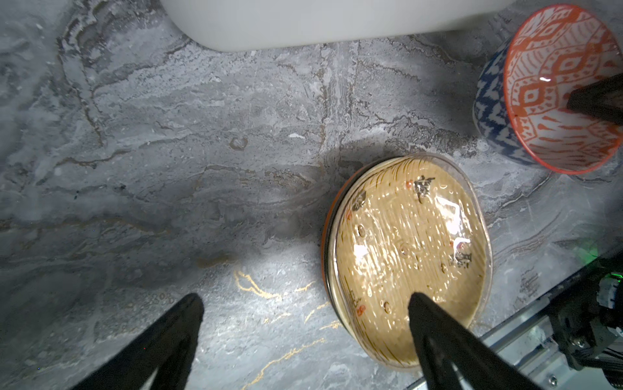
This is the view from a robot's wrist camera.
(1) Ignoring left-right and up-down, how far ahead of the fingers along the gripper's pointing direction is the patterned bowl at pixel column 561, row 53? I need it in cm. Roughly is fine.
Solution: 15 centimetres
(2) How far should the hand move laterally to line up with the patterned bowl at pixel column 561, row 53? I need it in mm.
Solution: right: 219 millimetres
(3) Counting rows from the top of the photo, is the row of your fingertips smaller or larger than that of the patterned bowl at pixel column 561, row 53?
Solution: larger
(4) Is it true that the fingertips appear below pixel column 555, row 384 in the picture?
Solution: no
